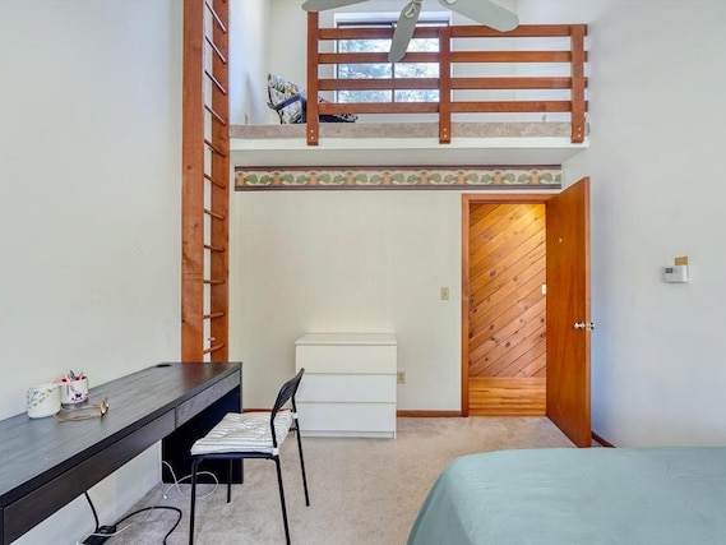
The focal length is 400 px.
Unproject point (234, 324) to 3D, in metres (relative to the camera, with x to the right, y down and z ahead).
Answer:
(-1.12, 0.46, 3.45)

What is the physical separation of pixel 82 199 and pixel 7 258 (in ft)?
1.46

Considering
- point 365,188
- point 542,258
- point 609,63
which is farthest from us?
point 542,258

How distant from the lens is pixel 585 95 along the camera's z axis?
297cm

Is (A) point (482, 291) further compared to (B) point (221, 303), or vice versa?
(A) point (482, 291)

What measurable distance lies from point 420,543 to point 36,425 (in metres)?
1.30

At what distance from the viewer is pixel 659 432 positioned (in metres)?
2.26

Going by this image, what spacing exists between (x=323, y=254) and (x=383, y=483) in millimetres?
1854

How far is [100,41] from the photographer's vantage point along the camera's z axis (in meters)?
1.78

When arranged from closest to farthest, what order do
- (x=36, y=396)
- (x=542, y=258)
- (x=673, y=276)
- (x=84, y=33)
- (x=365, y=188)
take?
(x=36, y=396), (x=84, y=33), (x=673, y=276), (x=365, y=188), (x=542, y=258)

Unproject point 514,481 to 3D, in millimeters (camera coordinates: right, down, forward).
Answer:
(431, 595, 1143)

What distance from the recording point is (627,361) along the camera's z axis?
259cm

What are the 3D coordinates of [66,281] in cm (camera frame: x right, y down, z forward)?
(-121, 4, 161)

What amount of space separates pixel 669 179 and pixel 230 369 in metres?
2.58

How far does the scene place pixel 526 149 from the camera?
3015 millimetres

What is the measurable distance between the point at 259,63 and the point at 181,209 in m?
2.18

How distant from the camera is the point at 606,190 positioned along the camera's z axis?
2783 millimetres

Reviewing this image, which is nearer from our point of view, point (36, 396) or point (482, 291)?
point (36, 396)

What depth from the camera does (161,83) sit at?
2.27 meters

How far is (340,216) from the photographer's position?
3.48 m

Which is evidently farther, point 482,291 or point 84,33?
point 482,291

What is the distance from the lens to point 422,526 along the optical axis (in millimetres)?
1344

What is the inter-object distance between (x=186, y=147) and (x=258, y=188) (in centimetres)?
103
